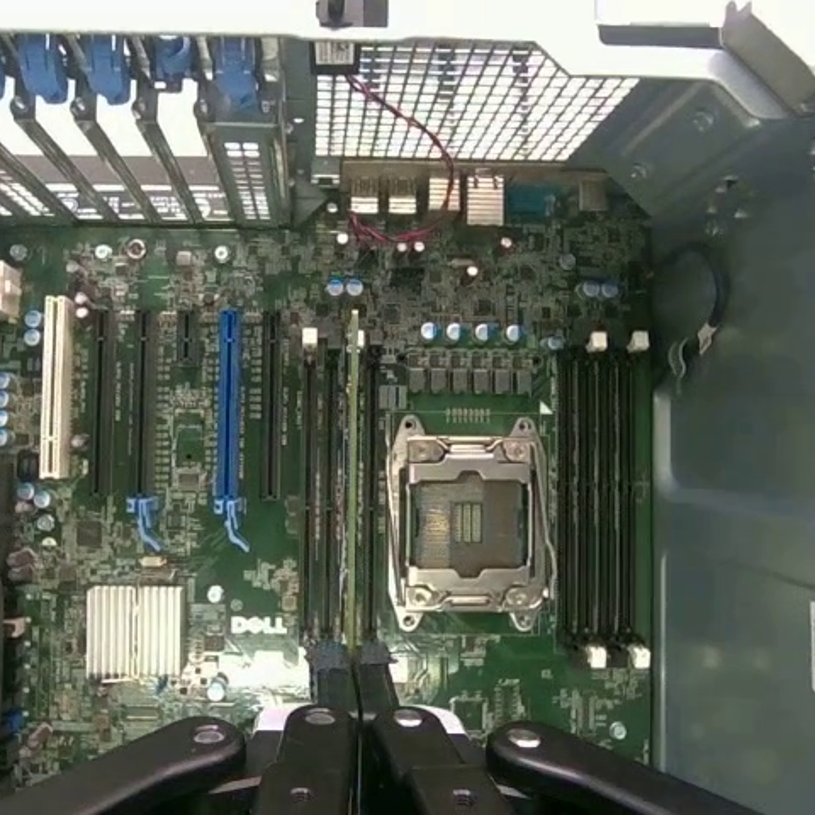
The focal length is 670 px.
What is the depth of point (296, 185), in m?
0.32
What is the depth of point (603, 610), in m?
0.32
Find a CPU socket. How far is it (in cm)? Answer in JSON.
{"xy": [471, 544], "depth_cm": 32.2}
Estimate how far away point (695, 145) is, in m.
0.23
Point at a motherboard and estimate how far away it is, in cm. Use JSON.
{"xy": [286, 442], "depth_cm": 32.5}
